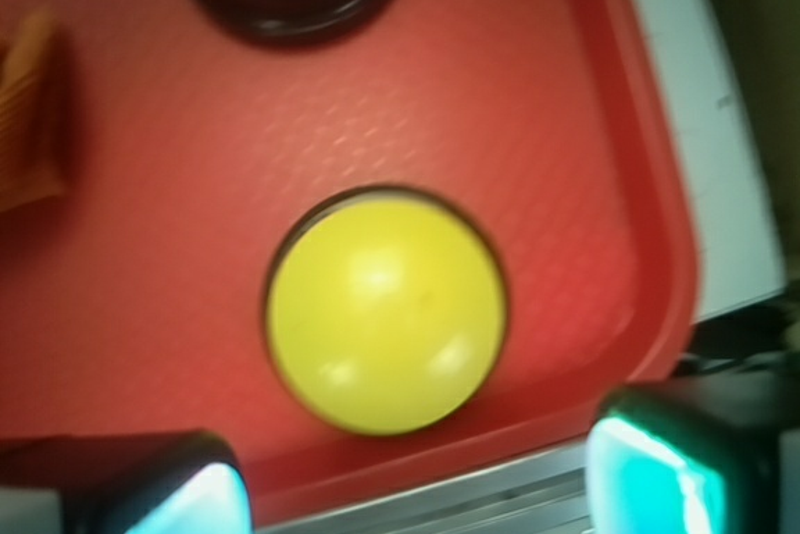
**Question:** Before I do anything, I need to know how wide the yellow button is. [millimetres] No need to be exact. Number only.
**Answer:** 72

